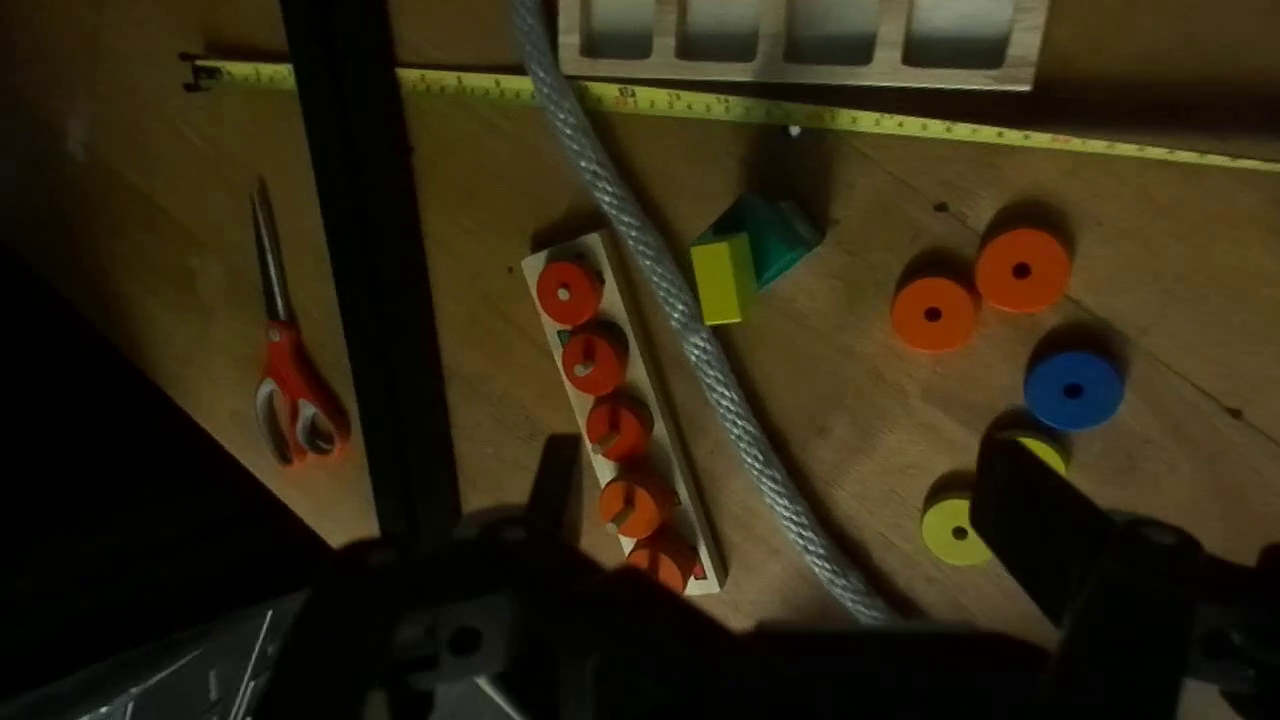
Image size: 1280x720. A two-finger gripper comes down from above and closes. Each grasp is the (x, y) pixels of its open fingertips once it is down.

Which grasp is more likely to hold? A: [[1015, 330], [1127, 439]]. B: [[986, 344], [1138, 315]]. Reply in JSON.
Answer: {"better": "A", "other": "slips"}

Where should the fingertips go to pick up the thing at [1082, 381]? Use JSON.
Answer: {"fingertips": [[999, 396], [1150, 371]]}

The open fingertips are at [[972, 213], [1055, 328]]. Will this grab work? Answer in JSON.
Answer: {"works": true}

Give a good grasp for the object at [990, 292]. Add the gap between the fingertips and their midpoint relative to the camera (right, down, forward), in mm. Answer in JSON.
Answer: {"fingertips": [[973, 231], [1066, 306]], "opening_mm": 50, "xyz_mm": [161, -41, 314]}

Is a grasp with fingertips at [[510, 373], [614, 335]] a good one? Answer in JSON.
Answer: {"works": false, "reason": "finger_hits_object"}

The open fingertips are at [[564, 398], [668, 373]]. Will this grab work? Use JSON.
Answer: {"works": true}

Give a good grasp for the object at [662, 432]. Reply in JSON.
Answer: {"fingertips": [[555, 390], [696, 424]]}

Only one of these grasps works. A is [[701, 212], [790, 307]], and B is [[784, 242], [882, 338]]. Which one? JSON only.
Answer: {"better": "A", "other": "finger_hits_object"}

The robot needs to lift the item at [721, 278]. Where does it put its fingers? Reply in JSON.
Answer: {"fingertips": [[713, 203], [779, 321]]}

